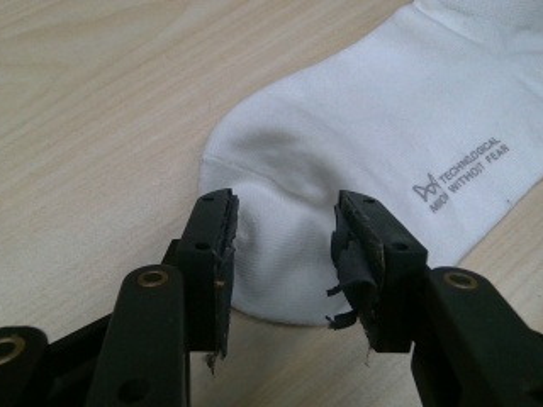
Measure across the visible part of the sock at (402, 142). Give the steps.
Actual span: about 8.6 cm
Opposite edges: (348, 49), (466, 251)
Span in the image = sqrt((466 - 348)^2 + (251 - 49)^2) = 234 px
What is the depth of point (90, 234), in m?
0.113
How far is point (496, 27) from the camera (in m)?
0.151
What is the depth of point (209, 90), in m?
0.136
